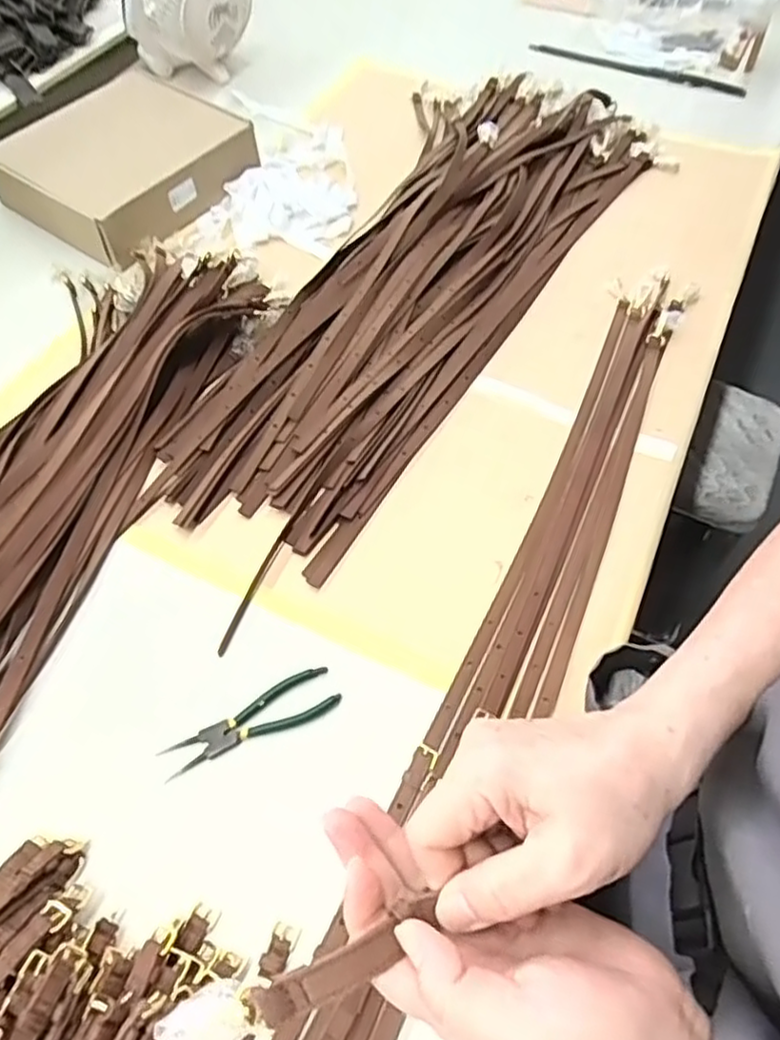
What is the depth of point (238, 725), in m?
0.625
